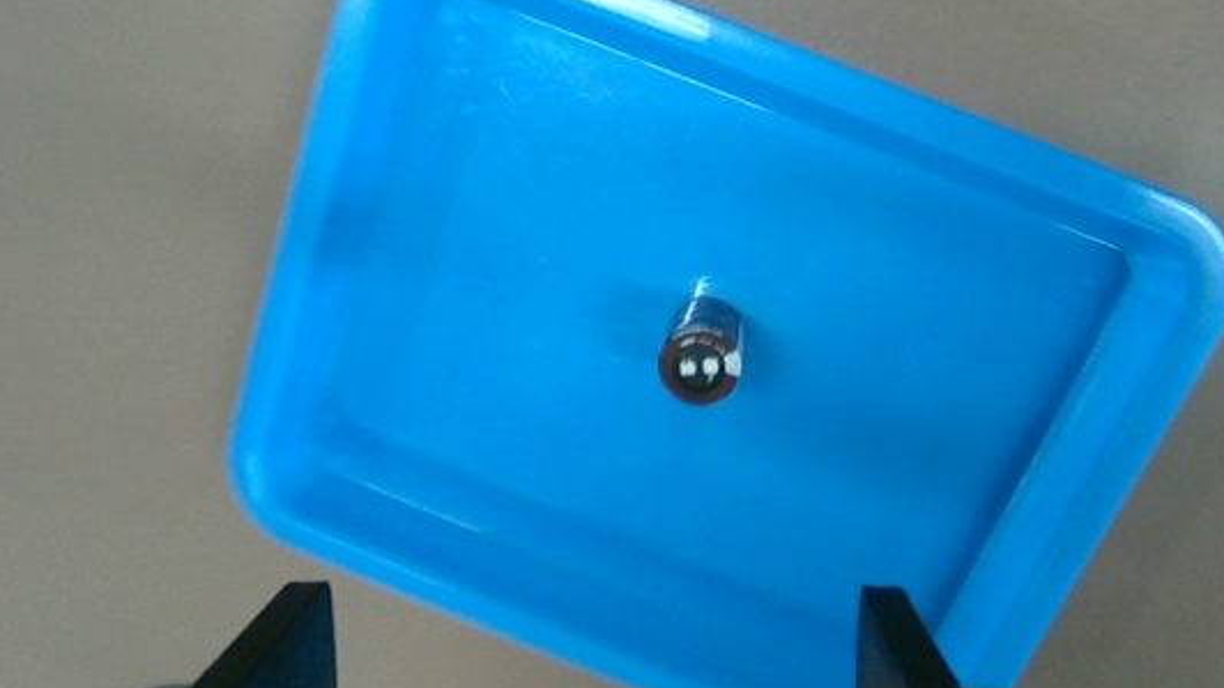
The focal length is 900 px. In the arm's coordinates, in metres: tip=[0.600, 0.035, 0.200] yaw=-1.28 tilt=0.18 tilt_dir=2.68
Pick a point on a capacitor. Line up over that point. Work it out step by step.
Capacitor: at (702, 357)
Where the gripper would land: (676, 377)
Error right in the image ≈ 0.010 m
Error up in the image ≈ 0.008 m
Image right, in the arm's axes = (cos(yaw), sin(yaw)) = (cos(-1.28), sin(-1.28)) = (0.287, -0.958)
Image up, in the arm's axes = (-sin(yaw), cos(yaw)) = (0.958, 0.287)
Move = error right × image right + error up × image up = 0.010 × (0.287, -0.958) + 0.008 × (0.958, 0.287) = (0.011, -0.007) m
New position = tip + move = (0.600, 0.035) + (0.011, -0.007) = (0.611, 0.028) m
Distance to move = √(0.011² + (-0.007)²) = 0.013 m
Lined up before the move (within 0.02 m)? 0.013 < 0.02, so yes
